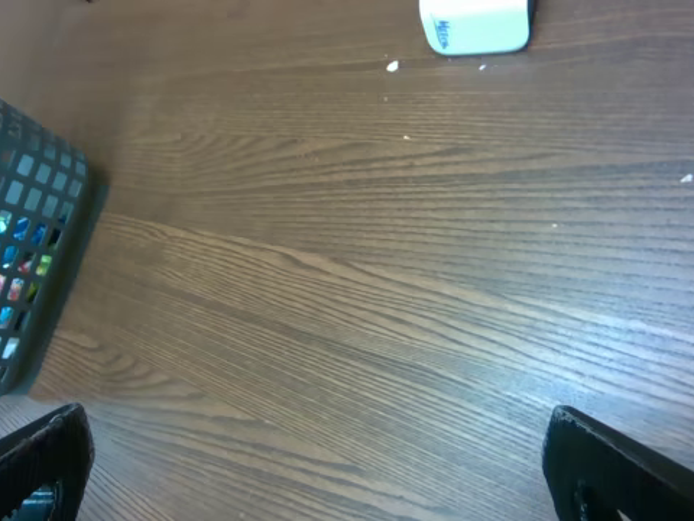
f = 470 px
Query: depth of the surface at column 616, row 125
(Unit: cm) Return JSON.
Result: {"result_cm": 36.7}
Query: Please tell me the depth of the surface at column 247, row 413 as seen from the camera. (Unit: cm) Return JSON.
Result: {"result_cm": 43.9}
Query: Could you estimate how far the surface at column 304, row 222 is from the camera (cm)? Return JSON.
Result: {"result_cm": 47.1}
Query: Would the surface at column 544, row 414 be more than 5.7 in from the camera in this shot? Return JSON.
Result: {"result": true}
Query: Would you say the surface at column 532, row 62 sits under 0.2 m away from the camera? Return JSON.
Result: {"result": false}
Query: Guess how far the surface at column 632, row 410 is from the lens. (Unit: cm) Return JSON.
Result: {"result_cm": 31.3}
